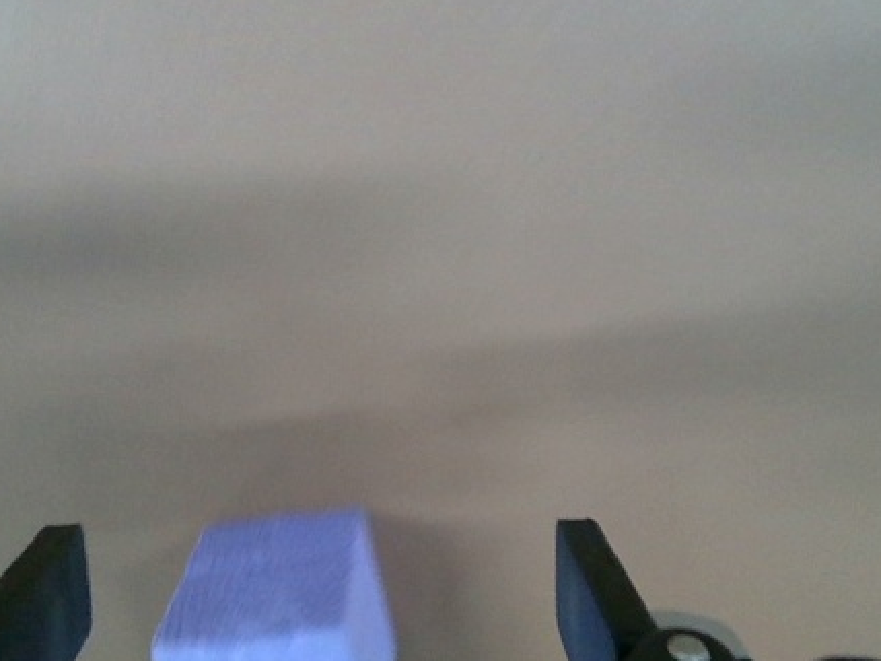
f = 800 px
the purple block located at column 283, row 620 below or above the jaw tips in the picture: below
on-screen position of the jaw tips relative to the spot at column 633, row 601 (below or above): above
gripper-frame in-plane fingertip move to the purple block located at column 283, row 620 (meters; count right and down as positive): (-0.01, 0.05)
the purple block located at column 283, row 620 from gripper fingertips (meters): 0.07
